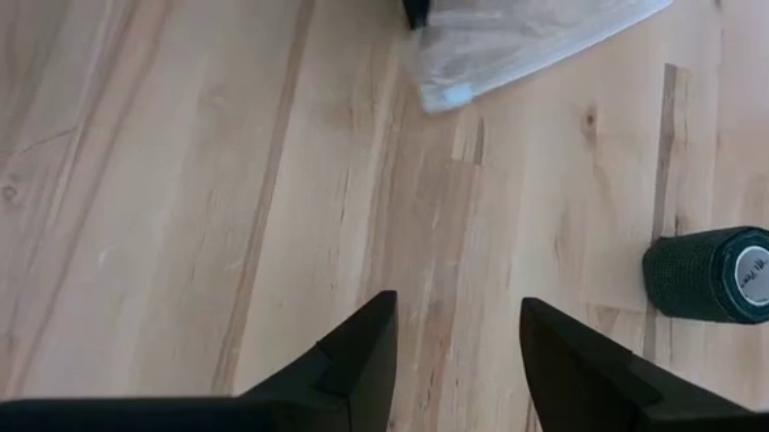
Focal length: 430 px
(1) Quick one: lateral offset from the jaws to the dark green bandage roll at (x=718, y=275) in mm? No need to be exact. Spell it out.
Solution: One hundred thirty-six millimetres to the right.
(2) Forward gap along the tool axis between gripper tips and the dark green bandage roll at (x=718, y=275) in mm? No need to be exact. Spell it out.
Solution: Ninety-five millimetres.
